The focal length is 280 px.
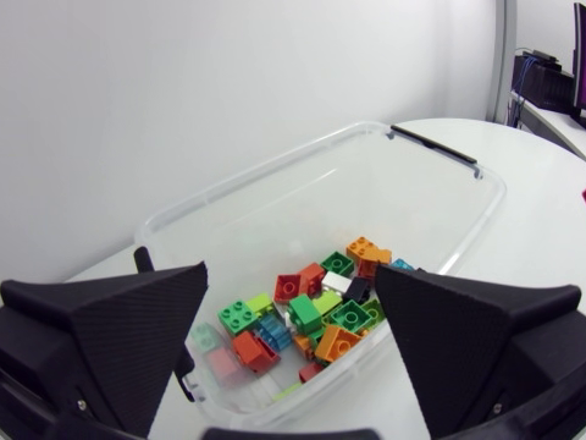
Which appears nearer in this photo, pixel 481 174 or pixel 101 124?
pixel 481 174

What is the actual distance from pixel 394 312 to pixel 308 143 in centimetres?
20.8

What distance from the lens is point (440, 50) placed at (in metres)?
0.702

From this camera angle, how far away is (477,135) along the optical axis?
2.036 ft

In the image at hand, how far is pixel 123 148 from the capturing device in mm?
379

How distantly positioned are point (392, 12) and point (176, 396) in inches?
34.26

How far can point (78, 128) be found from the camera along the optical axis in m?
0.314

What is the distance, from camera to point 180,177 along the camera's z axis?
1.530 feet

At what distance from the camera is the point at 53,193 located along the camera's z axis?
329 mm

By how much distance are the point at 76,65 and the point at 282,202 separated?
14.48 inches

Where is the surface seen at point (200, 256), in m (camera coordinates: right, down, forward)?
(-0.085, 0.034, 0.245)

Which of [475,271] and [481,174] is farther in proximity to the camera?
[475,271]

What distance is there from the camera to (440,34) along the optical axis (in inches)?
26.15

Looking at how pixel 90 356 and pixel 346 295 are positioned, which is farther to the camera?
pixel 346 295

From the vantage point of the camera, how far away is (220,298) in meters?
0.280

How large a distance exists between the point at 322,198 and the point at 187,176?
0.942 ft

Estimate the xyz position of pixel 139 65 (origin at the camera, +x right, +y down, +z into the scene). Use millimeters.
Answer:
(-235, -231, 327)
